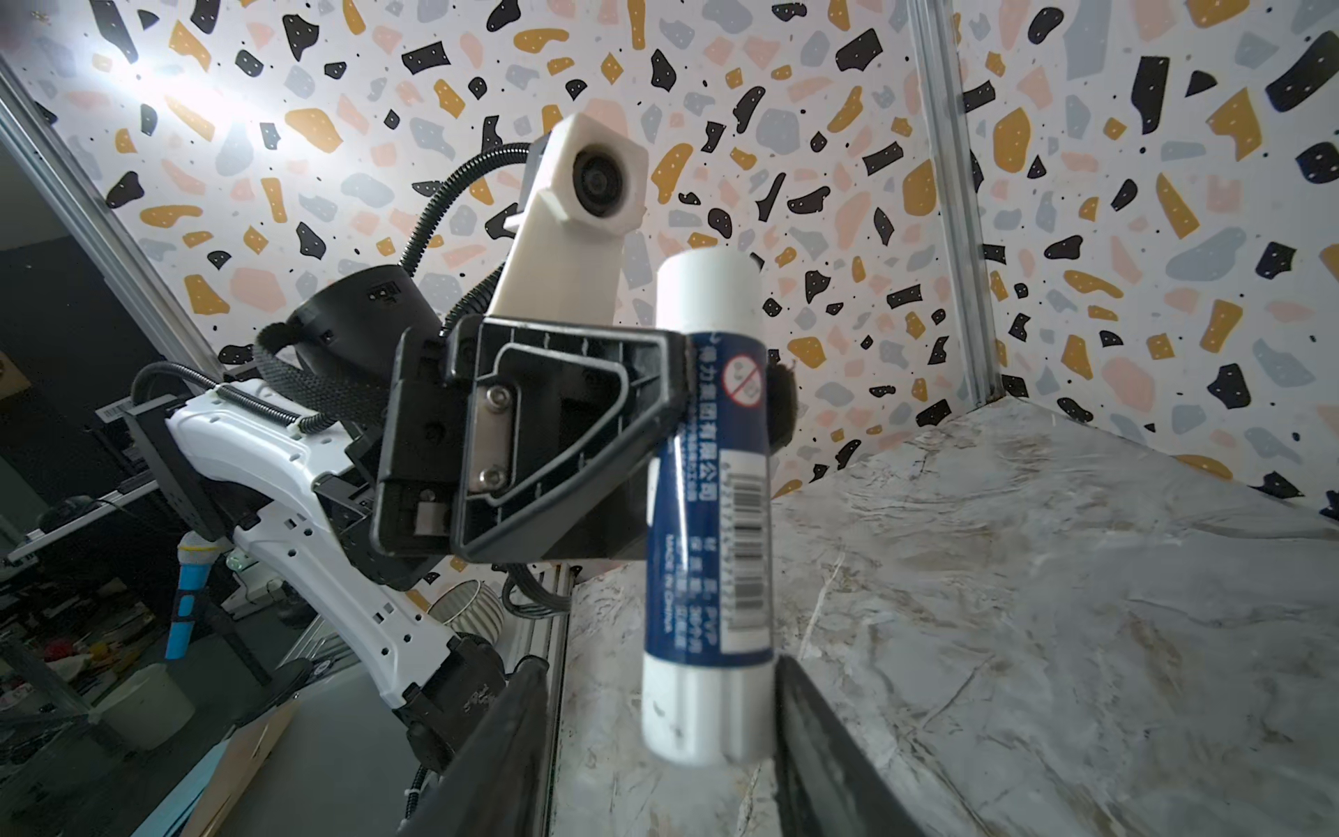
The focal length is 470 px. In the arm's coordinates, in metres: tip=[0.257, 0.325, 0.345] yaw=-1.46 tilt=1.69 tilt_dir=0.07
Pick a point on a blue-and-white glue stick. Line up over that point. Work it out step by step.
Blue-and-white glue stick: at (713, 508)
Going straight down, the gripper lands at: (653, 683)
Offset right in the image ≈ 0.022 m
Offset up in the image ≈ 0.002 m
Image right, in the arm's axes = (cos(yaw), sin(yaw)) = (cos(-1.46), sin(-1.46)) = (0.111, -0.994)
Image up, in the arm's axes = (-sin(yaw), cos(yaw)) = (0.994, 0.111)
Move = offset right * image right + offset up * image up = 0.022 * (0.111, -0.994) + 0.002 * (0.994, 0.111) = (0.004, -0.022) m
Target = tip + move = (0.257, 0.325) + (0.004, -0.022) = (0.261, 0.303) m
Length of the move = sqrt(0.004^2 + (-0.022)^2) = 0.022 m
Lined up before the move (within 0.02 m)? 0.022 >= 0.02, so no
